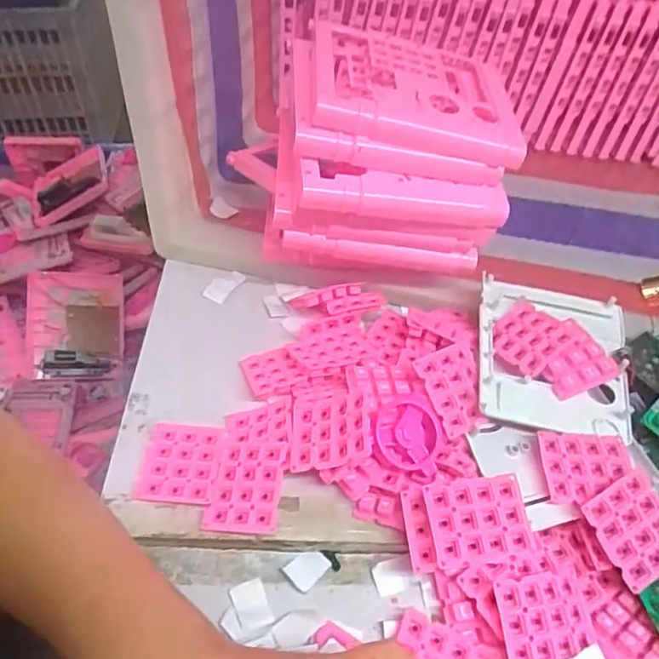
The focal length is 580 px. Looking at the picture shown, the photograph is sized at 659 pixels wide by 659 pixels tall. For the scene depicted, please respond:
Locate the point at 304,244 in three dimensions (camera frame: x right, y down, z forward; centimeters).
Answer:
(-2.0, -6.8, 46.2)

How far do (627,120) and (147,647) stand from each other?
2.237 feet

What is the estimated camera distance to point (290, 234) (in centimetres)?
45.1

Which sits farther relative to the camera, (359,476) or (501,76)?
(501,76)

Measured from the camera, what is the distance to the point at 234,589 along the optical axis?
36.5 centimetres

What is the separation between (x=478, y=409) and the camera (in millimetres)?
402

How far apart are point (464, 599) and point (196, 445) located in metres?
0.204

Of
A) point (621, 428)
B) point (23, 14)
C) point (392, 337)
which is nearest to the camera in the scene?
point (621, 428)

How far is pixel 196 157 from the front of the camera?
1.853ft

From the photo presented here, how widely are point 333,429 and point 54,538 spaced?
0.576 feet

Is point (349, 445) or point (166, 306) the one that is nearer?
point (349, 445)

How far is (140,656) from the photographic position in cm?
25.1

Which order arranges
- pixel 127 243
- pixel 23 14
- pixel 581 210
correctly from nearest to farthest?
pixel 581 210 < pixel 127 243 < pixel 23 14

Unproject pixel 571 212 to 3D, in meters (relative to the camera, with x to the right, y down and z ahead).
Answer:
(0.256, -0.124, 0.610)

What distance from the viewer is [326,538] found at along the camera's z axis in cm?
38.1

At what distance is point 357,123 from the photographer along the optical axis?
0.410 metres

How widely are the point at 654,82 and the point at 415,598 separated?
22.72 inches

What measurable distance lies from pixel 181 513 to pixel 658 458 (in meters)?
0.333

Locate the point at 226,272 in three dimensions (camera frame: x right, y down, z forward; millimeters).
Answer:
(-98, -54, 549)

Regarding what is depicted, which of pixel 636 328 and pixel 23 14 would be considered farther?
pixel 23 14

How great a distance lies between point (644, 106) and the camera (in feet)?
2.078

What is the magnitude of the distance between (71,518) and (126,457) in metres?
0.113

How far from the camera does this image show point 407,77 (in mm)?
446
